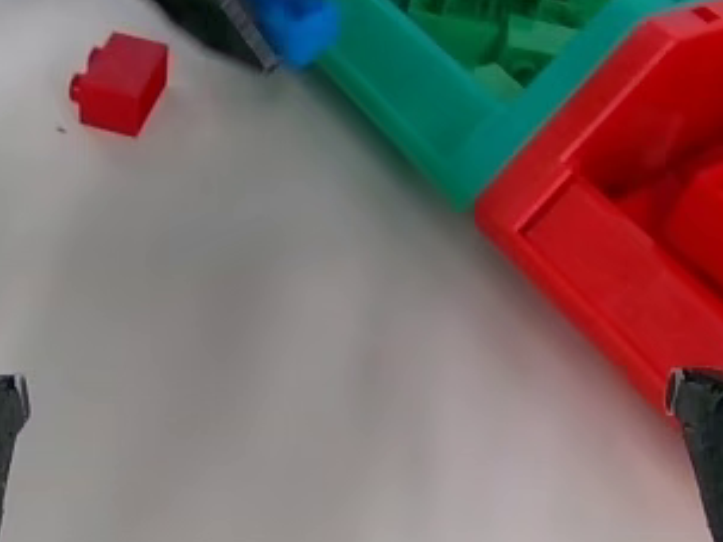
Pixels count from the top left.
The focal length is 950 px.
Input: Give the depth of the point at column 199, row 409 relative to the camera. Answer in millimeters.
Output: around 232 mm
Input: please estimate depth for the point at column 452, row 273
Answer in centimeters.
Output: around 27.9 cm
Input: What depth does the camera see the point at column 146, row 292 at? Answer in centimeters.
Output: around 25.2 cm
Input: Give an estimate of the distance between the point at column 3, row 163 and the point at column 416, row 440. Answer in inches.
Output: around 5.7 in
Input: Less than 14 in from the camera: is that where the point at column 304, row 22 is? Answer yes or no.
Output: yes
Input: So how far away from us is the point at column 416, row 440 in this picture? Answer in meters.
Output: around 0.239 m
